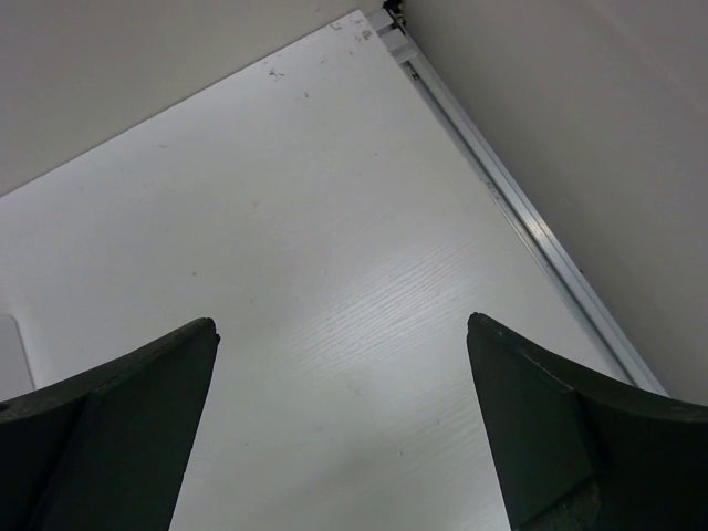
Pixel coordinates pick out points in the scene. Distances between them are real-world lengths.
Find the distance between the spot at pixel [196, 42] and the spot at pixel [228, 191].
13.4 cm

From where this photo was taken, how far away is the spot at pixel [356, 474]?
34.2 cm

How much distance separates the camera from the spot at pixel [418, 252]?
38.2 cm

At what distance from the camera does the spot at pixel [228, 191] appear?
40.8 cm

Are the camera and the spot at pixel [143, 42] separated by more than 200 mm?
Yes

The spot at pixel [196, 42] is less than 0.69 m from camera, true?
Yes

